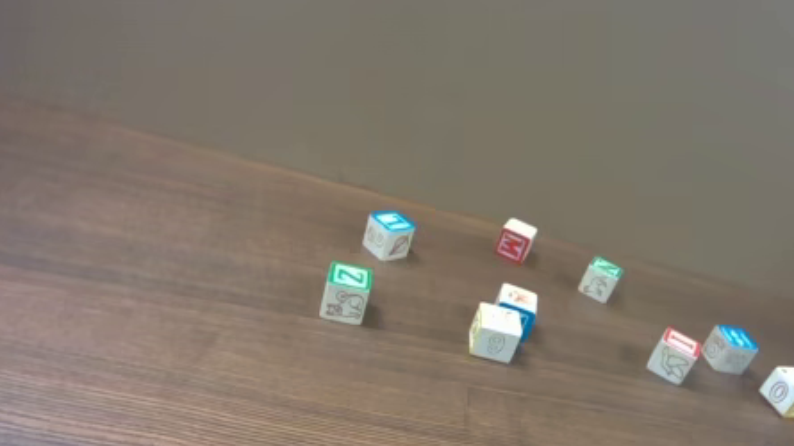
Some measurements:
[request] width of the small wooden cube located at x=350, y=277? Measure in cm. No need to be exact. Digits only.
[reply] 3
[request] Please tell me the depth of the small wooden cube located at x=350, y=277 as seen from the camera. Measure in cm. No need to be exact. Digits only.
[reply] 40
